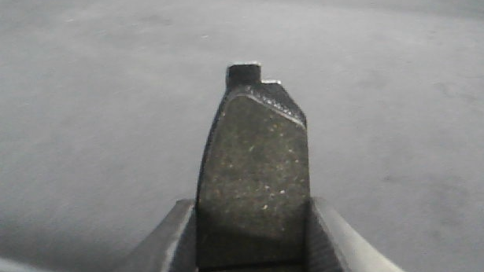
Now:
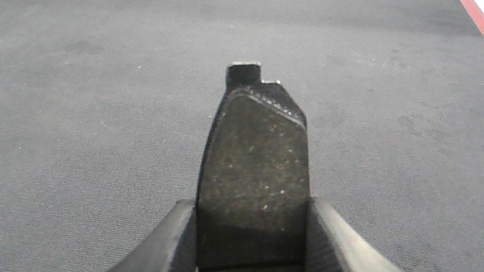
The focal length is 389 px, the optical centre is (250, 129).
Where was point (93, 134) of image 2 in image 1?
[172, 85]
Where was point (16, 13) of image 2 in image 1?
out of view
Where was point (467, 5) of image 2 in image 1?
out of view
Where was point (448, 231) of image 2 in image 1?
[475, 168]
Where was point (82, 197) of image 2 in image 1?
[170, 129]
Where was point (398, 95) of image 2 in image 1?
[434, 67]
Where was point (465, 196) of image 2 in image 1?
out of view
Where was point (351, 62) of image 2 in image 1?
[392, 39]
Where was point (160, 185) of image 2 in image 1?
hidden
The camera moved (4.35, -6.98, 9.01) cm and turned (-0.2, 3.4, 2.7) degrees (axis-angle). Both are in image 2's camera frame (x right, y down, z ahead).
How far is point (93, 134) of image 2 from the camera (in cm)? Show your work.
In image 1: (172, 85)
Lens distortion: small
With the camera's turn undone = (172, 85) rotated by (0.2, -3.4, -2.7) degrees = (146, 87)
Parallax in x = 146 - 93 = 53 px
Pixels from centre = 146 - 250 = -104 px
Depth = (focal length * move right - pixels from centre * move ahead) / parallax = (389 * 4.35 - (-104) * 9.01) / 53 = (1692.15 - (-937.04)) / 53 = 2629.19 / 53 = 49.6 cm
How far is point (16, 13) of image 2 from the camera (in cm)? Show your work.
In image 1: out of view, so can't triangulate
Estimated depth ~ 78.7 cm
